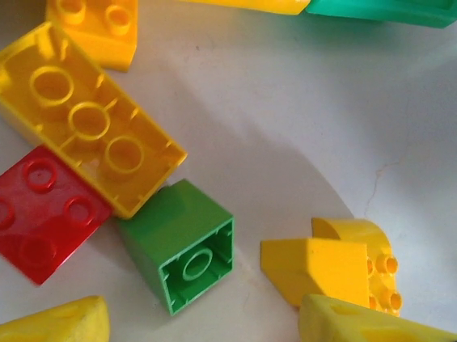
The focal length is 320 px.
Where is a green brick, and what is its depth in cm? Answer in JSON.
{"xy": [181, 247], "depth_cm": 10.2}
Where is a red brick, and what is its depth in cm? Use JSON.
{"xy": [33, 211], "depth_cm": 9.4}
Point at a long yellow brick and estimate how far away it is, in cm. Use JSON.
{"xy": [82, 120], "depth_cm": 10.5}
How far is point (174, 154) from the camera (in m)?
0.114
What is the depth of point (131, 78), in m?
0.136
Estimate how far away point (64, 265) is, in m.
0.114
